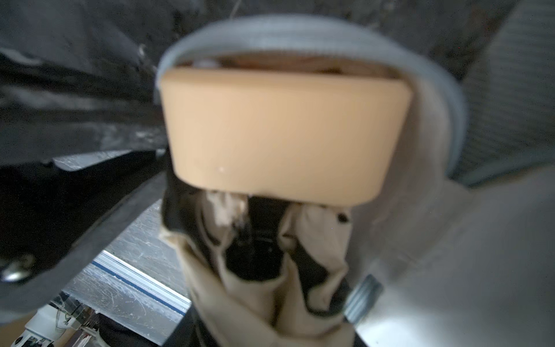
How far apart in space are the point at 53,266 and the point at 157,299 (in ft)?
0.89

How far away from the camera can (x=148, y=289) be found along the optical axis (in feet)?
0.84

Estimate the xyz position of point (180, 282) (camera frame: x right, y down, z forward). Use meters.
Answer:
(-0.093, 0.108, 0.207)

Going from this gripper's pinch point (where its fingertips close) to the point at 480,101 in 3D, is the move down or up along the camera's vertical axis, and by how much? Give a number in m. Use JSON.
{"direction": "up", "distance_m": 0.068}

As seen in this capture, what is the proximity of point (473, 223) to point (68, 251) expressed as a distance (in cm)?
13.6

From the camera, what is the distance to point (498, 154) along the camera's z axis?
5.5cm

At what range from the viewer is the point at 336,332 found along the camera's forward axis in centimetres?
6.0

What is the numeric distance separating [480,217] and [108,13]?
0.14m

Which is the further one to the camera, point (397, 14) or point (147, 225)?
point (147, 225)

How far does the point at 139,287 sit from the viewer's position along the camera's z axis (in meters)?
0.26

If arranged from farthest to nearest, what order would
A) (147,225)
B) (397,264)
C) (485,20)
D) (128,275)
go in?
(128,275) > (147,225) > (397,264) > (485,20)

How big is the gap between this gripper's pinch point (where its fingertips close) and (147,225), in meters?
0.11

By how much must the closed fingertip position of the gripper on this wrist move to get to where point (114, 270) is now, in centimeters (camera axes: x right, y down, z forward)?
(-20.1, 6.8, 15.9)

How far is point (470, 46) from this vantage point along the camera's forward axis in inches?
1.78

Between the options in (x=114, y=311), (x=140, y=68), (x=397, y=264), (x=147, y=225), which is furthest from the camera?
(x=114, y=311)

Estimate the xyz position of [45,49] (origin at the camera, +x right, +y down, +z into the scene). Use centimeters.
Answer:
(-9.0, -4.7, 7.9)

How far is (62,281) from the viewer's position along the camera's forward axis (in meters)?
0.06

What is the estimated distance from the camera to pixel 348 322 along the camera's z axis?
0.07 m

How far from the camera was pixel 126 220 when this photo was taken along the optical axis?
74mm

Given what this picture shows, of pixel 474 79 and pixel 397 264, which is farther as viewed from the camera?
pixel 397 264

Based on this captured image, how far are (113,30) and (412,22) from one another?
9.0 cm

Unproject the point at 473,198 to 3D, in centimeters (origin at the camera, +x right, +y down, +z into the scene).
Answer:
(6.9, 0.8, 6.5)

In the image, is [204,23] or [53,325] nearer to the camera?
[204,23]

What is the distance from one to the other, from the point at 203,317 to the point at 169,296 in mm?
245

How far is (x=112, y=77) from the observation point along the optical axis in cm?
7.8

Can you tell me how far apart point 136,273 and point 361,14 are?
0.972ft

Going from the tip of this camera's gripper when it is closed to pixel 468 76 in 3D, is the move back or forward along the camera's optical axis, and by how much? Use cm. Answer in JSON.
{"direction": "back", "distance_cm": 4.7}
